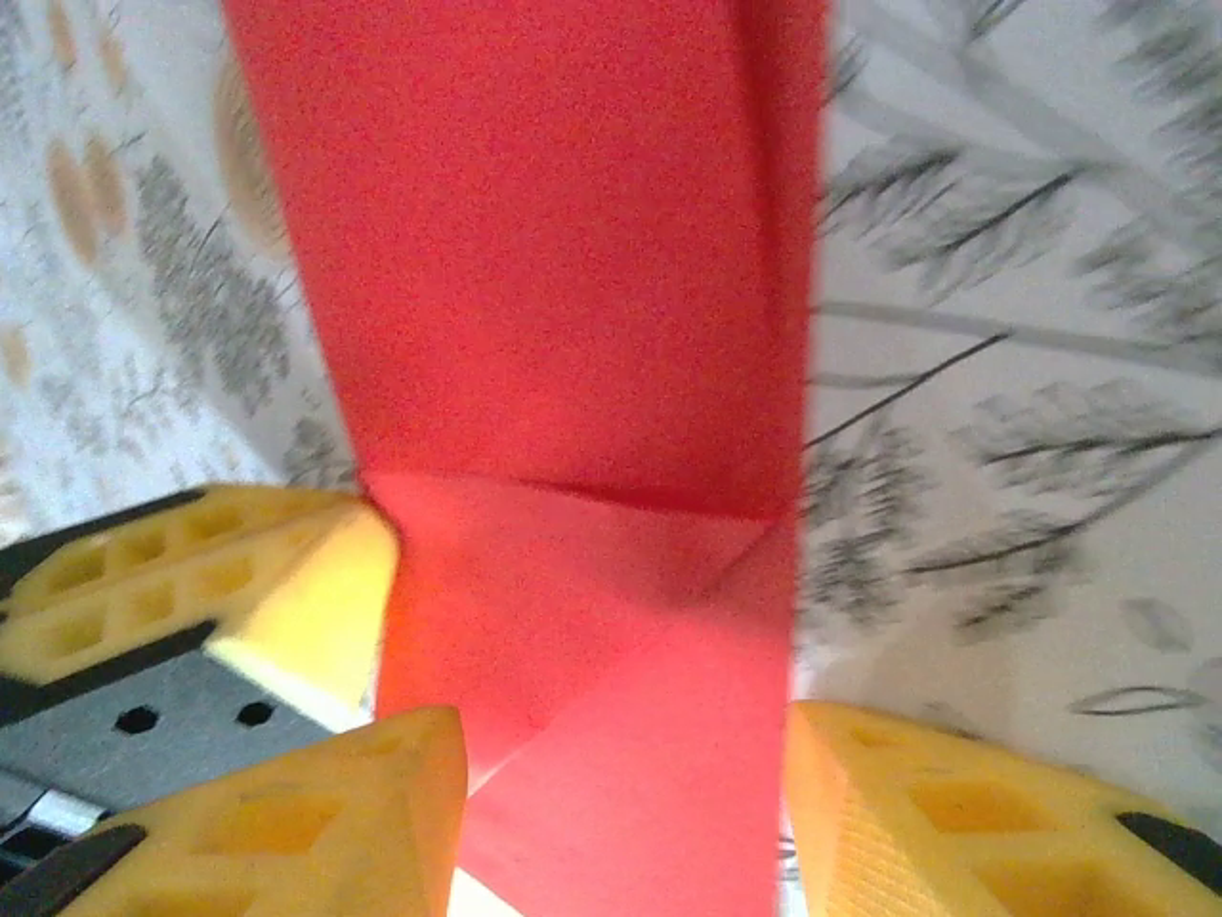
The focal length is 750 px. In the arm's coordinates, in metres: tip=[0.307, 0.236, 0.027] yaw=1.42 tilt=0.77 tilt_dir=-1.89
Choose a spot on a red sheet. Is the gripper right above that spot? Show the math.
Red sheet: pixel (548, 201)
Where the gripper would land: (704, 684)
Offset right in the image ≈ -0.024 m
Offset up in the image ≈ 0.064 m
Image right, in the arm's axes = (cos(yaw), sin(yaw)) = (cos(1.42), sin(1.42)) = (0.150, 0.989)
Image up, in the arm's axes = (-sin(yaw), cos(yaw)) = (-0.989, 0.150)
Move = offset right × image right + offset up × image up = -0.024 × (0.150, 0.989) + 0.064 × (-0.989, 0.150) = (-0.067, -0.014) m
Target = tip + move = (0.307, 0.236) + (-0.067, -0.014) = (0.240, 0.222) m
Length of the move = √((-0.067)² + (-0.014)²) = 0.068 m
Lined up (within 0.02 m)? 0.068 ≥ 0.02, so no
